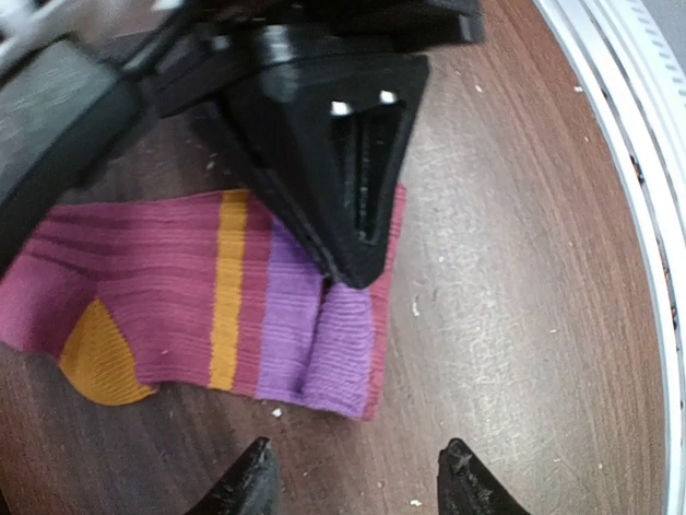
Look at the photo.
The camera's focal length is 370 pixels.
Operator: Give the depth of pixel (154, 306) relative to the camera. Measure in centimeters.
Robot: 13.4
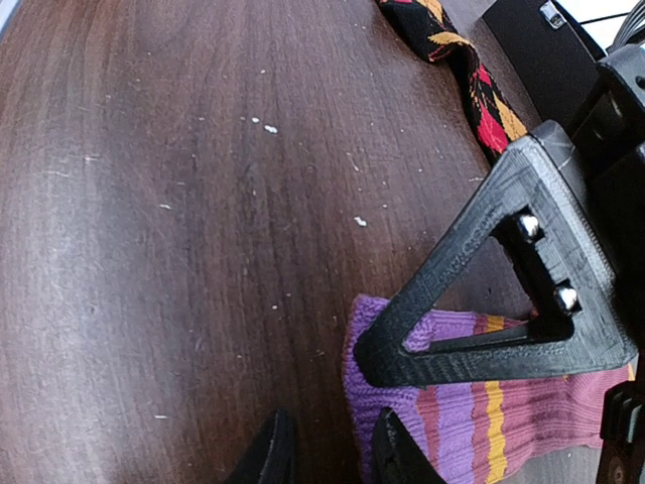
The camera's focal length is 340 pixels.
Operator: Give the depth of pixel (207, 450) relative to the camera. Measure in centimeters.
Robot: 8.3
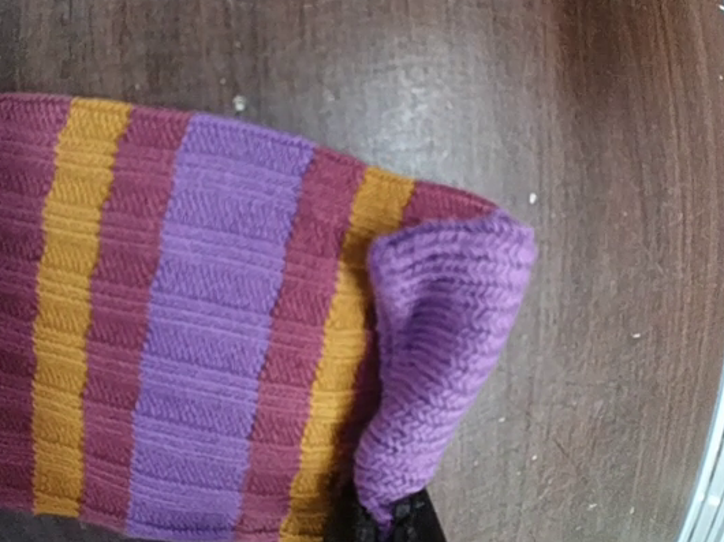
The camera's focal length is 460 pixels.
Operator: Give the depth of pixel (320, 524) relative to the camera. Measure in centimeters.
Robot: 9.0
